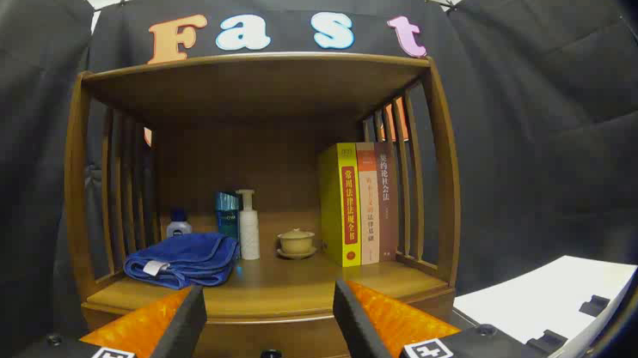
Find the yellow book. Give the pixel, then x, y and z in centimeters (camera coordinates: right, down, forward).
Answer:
(341, 203), at (4.7, 5.6, 56.8)

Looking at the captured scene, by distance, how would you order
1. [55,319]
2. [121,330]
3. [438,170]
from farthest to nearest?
[55,319] > [438,170] > [121,330]

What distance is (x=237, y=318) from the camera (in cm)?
32.9

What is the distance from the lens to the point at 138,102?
0.440 metres

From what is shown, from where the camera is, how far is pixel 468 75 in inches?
53.92

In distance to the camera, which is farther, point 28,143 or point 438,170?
point 28,143

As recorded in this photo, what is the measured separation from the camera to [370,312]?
0.111 metres

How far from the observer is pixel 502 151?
133.1cm

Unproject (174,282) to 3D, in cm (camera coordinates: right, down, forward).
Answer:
(-23.6, 20.7, 40.3)

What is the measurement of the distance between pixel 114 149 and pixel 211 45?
0.905 m

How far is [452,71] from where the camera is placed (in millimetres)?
1354

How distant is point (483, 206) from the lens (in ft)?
4.152

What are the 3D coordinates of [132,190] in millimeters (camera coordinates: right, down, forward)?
(-385, 29, 495)

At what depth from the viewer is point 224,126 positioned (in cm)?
70.0

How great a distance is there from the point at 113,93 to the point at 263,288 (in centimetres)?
47.5

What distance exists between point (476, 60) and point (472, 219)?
107.6 centimetres

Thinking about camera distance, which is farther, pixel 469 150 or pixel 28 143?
pixel 469 150

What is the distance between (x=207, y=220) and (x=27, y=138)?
708 millimetres
